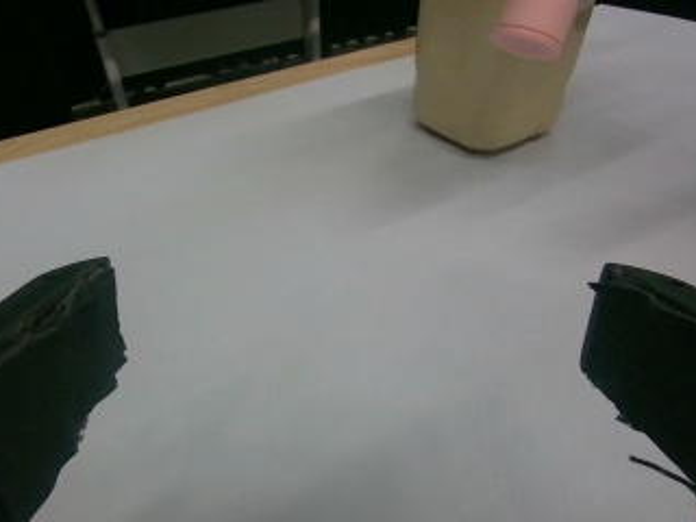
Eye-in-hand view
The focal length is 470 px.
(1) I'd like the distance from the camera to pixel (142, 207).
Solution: Around 11.0 inches.
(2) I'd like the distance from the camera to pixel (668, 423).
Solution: Around 3.0 inches.
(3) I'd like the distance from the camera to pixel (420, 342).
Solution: Around 8.1 inches.
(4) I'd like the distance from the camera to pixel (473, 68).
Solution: Around 11.5 inches.
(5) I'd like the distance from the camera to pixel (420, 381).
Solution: Around 7.5 inches.
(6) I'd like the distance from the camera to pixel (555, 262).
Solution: Around 9.6 inches.
